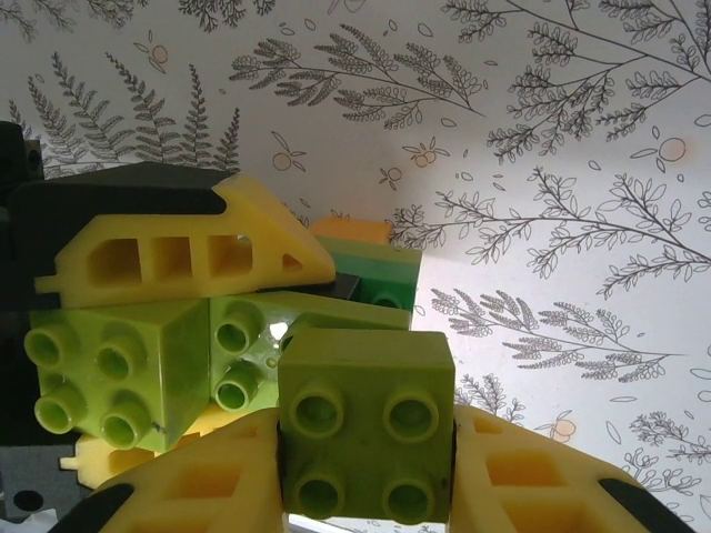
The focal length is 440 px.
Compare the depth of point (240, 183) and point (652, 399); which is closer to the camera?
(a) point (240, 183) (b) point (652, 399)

a

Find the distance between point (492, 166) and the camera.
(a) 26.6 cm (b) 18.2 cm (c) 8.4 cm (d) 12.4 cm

b

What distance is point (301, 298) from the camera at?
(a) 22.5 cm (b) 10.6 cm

b

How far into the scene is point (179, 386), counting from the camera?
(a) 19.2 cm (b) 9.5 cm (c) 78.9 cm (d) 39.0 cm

b

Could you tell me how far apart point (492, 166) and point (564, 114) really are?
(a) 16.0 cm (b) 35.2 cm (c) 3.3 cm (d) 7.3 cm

c

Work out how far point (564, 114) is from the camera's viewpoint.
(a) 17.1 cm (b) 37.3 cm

a

